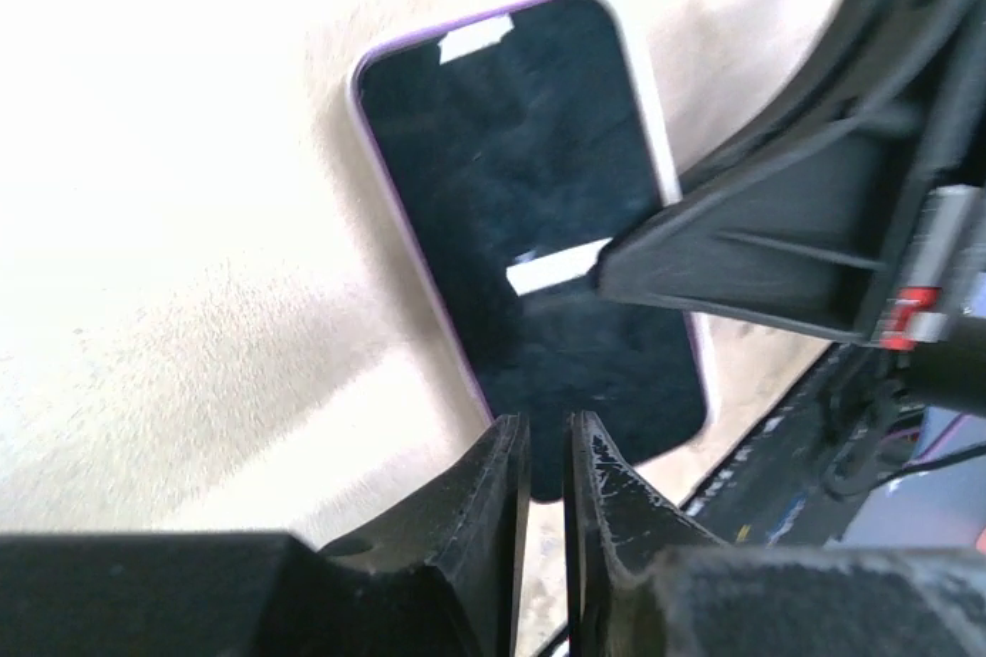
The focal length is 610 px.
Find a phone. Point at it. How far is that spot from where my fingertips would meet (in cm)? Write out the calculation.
Where the fingertips would meet: pixel (548, 425), depth ≈ 14.8 cm
Phone: pixel (502, 103), depth ≈ 15.6 cm
Ahead = object depth − fingertip depth = 15.6 − 14.8 = 0.8 cm
Right of the fingertips ≈ -1.2 cm
Down from the fingertips ≈ -8.1 cm
Total distance = √(ahead² + right² + down²) = √(0.8² + (-1.2)² + (-8.1)²) = 8.2 cm
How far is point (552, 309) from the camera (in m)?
0.181
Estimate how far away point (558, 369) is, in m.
0.188
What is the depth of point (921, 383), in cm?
38.8
